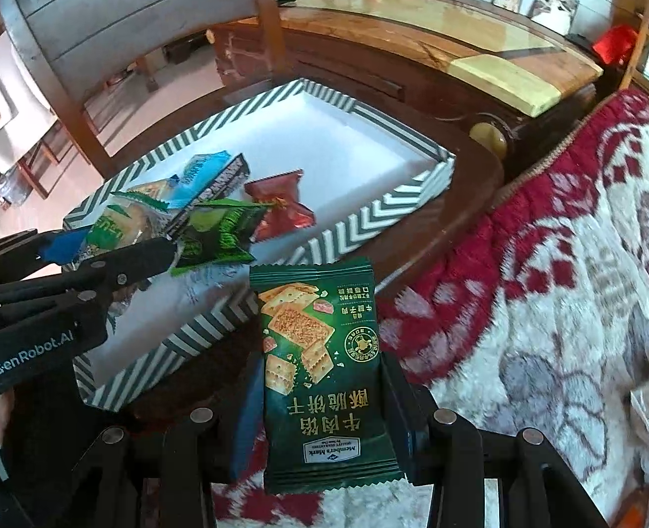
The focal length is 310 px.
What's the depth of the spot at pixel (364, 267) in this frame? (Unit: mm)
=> Roughly 133mm.
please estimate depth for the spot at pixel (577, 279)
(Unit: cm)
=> Roughly 20.1cm.
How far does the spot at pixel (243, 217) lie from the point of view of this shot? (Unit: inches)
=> Roughly 7.4in.
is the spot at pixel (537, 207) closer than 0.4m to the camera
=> Yes.
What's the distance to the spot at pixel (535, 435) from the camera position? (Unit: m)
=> Roughly 0.062m.
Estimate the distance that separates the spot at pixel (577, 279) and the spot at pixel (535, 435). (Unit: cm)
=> Roughly 21.6cm.
